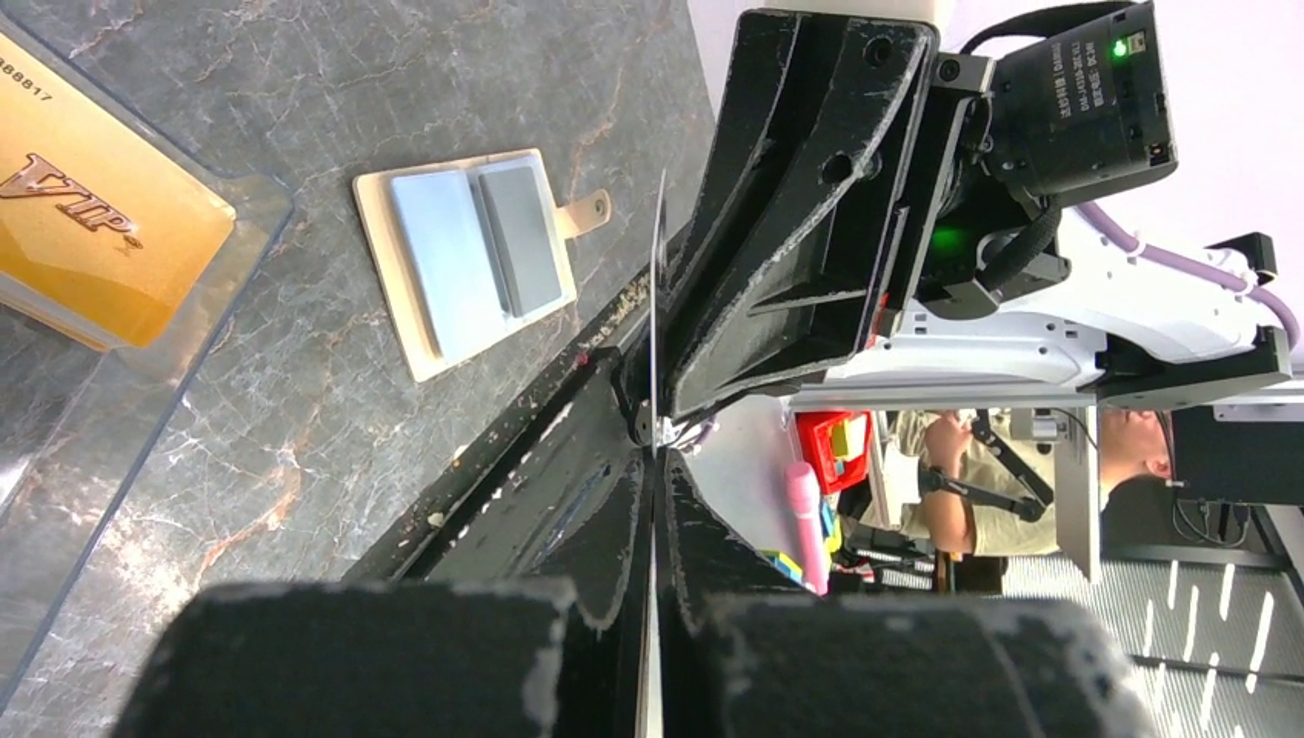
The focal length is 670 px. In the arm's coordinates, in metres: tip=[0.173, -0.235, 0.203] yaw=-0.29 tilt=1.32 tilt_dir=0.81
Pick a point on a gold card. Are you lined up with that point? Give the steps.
Gold card: at (116, 226)
Spot straight below the gripper: (185, 465)
Gap right in the image ≈ -0.046 m
Gap up in the image ≈ 0.069 m
Image right, in the arm's axes = (cos(yaw), sin(yaw)) = (cos(-0.29), sin(-0.29)) = (0.958, -0.286)
Image up, in the arm's axes = (-sin(yaw), cos(yaw)) = (0.286, 0.958)
Move = gap right × image right + gap up × image up = -0.046 × (0.958, -0.286) + 0.069 × (0.286, 0.958) = (-0.024, 0.079) m
New position = tip + move = (0.173, -0.235) + (-0.024, 0.079) = (0.149, -0.156) m
Length of the move = √((-0.024)² + 0.079²) = 0.083 m
Lined up (within 0.02 m)? 0.083 ≥ 0.02, so no
